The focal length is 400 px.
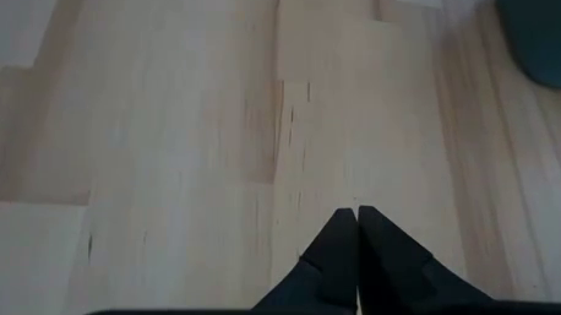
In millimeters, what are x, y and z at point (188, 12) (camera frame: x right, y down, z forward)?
(-61, -96, 269)

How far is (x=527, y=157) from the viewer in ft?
0.859

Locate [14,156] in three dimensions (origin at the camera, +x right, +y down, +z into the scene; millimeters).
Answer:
(-133, -1, 209)

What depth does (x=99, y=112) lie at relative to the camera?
0.745ft

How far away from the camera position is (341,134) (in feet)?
0.806

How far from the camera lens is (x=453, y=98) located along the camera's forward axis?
0.274 meters

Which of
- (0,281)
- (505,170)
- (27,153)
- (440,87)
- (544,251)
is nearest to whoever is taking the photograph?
(0,281)

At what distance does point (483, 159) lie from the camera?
0.835 ft

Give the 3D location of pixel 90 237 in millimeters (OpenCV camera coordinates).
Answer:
(-91, 38, 197)

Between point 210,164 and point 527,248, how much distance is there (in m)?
0.195

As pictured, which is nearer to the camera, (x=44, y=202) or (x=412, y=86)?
(x=44, y=202)

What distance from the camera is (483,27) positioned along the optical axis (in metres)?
0.314

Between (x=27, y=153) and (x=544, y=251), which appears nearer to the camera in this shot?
(x=27, y=153)

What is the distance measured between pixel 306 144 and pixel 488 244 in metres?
0.123

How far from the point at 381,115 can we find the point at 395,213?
66 millimetres

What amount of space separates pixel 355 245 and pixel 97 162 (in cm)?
17.4

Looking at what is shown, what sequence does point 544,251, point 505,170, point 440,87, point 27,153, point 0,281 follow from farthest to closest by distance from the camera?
1. point 440,87
2. point 505,170
3. point 544,251
4. point 27,153
5. point 0,281

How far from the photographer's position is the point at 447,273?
0.066 meters

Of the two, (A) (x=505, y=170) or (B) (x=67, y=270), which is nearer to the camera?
(B) (x=67, y=270)

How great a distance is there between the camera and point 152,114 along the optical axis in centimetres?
23.1

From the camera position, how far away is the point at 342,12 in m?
0.293

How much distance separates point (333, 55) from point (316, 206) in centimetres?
11.1

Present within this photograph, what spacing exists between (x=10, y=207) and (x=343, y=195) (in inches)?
6.58
